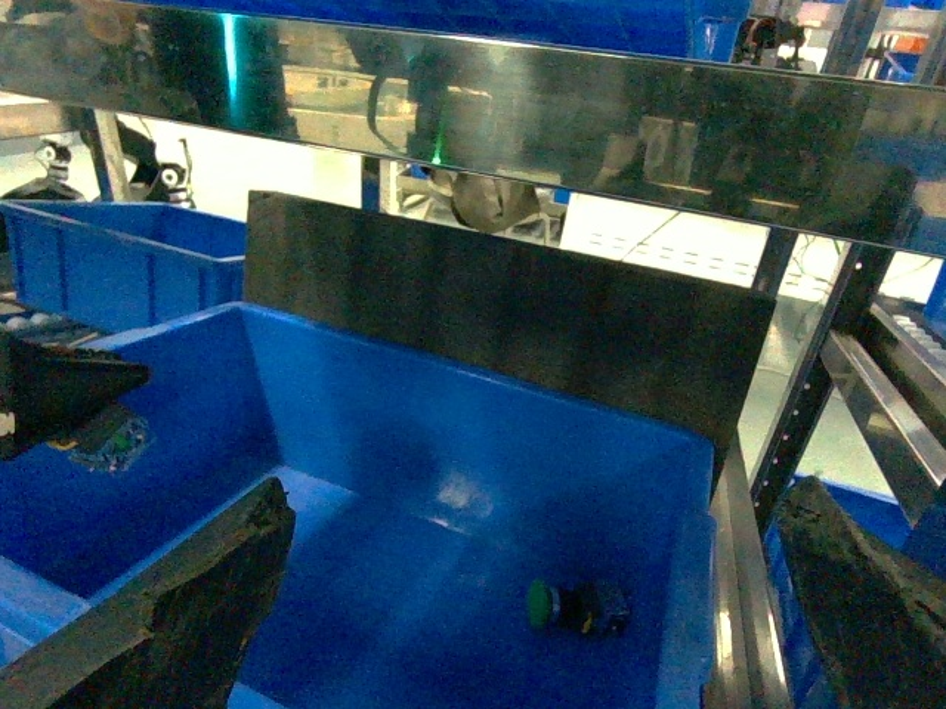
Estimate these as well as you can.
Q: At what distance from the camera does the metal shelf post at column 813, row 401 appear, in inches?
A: The metal shelf post at column 813, row 401 sits about 33.8 in away.
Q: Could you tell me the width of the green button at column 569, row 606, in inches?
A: Around 1.5 in, I'd say.
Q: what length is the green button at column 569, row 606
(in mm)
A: around 80 mm
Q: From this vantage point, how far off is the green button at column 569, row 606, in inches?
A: The depth is 18.5 in.
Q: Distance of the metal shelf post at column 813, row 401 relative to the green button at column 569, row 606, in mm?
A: They're about 582 mm apart.
